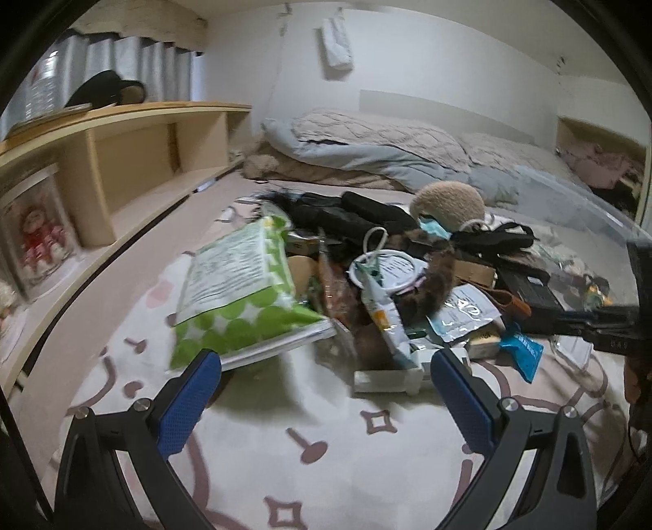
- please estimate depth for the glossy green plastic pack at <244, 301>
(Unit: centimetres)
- 17.2 centimetres.
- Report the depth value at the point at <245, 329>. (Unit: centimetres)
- 16.5 centimetres.
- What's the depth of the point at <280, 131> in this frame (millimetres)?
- 722 millimetres.
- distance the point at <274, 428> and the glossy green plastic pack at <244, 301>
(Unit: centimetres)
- 10.1 centimetres.
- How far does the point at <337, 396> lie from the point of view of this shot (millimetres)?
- 200 millimetres.
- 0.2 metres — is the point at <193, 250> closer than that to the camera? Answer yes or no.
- No.
